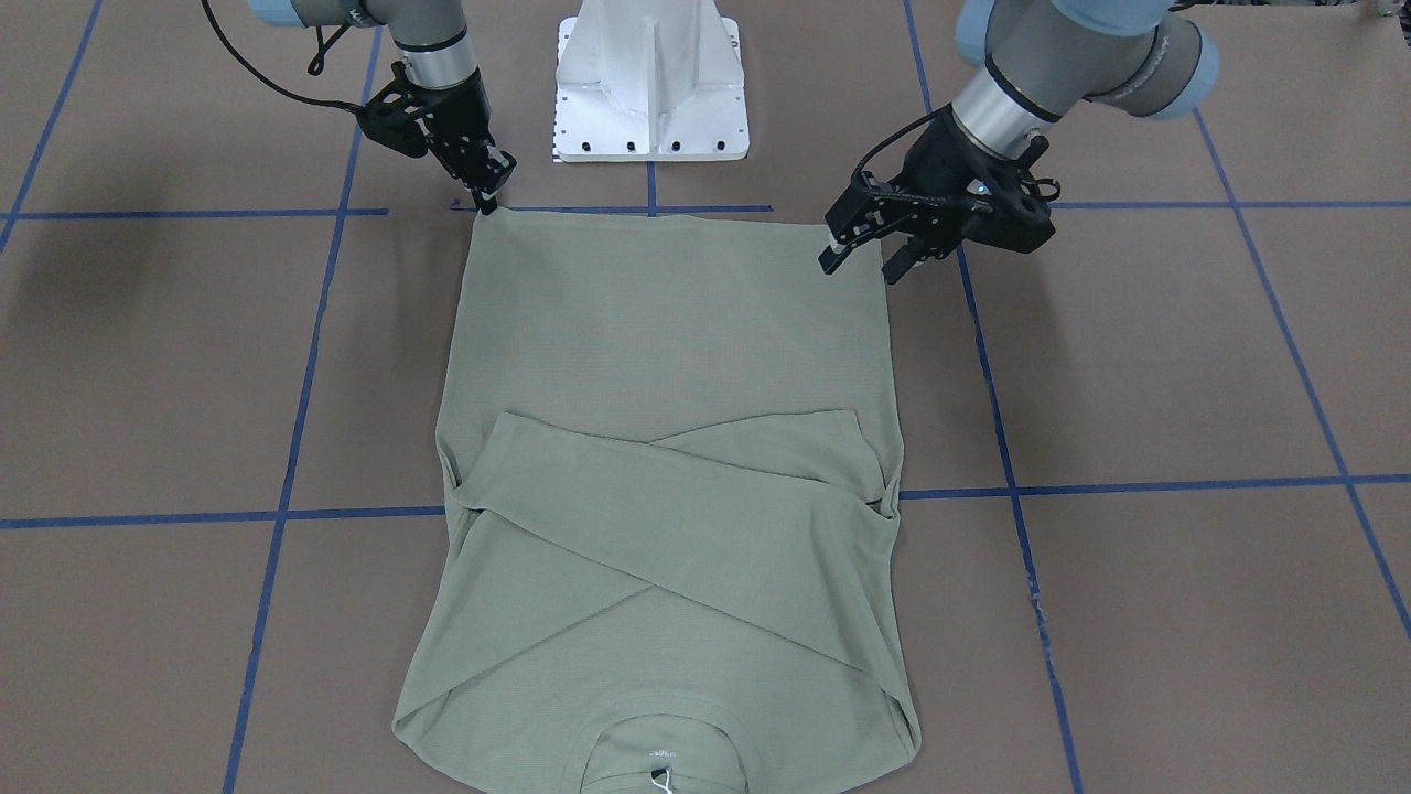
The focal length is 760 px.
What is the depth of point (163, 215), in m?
0.966
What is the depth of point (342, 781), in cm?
70.8
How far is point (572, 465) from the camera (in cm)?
83.4
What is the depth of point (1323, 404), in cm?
92.2
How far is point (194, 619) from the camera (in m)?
0.761
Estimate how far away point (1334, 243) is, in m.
1.025
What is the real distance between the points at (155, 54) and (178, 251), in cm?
35.4
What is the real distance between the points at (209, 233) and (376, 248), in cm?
21.1
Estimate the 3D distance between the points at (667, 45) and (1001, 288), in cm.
51.8
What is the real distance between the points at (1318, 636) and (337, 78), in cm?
138.8
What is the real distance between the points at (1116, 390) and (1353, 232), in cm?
45.6
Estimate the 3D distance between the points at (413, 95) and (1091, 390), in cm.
83.5
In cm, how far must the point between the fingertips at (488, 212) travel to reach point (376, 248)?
14.9
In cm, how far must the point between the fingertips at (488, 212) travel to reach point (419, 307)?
14.9
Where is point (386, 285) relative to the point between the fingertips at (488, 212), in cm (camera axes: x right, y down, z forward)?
-11.7, 9.6, -3.0
